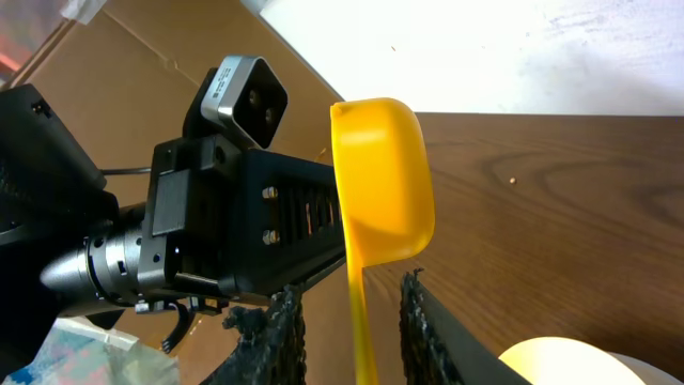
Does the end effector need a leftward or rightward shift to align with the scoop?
Right!
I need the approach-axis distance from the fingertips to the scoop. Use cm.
2.8 cm ahead.
